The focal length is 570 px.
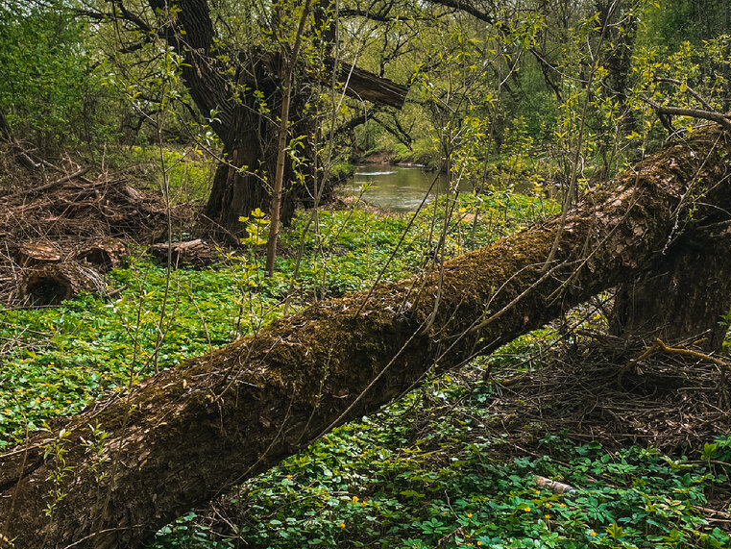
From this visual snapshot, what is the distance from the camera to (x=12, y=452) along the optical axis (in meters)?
2.24

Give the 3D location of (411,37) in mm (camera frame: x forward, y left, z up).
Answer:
(6074, -507, 2607)

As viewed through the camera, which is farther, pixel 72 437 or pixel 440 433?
pixel 440 433

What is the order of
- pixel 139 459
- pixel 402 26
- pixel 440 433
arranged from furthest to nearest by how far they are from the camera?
pixel 402 26 > pixel 440 433 > pixel 139 459

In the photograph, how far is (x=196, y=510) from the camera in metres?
2.68

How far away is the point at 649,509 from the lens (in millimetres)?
2690

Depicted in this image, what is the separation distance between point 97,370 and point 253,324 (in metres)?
1.93

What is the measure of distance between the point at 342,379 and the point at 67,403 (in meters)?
1.94

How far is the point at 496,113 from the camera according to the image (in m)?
3.38

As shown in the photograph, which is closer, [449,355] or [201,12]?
[449,355]

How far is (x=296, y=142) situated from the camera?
5863 mm

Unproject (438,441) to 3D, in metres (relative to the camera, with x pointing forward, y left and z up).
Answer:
(3.83, -0.47, -1.06)

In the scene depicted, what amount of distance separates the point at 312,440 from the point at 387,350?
1.85 ft

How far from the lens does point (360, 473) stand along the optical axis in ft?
11.5

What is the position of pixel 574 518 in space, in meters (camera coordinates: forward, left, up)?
(2.81, -0.98, -1.13)

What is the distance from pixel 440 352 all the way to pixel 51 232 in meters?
5.79

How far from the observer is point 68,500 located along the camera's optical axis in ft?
7.04

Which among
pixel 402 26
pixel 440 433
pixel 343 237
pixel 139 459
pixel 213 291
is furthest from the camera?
pixel 343 237

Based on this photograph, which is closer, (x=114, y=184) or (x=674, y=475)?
(x=674, y=475)

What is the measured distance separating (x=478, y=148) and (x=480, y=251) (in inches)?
53.0

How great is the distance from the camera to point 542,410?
13.5 feet

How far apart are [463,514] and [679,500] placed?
1038 millimetres

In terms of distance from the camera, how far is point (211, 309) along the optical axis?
17.9 feet
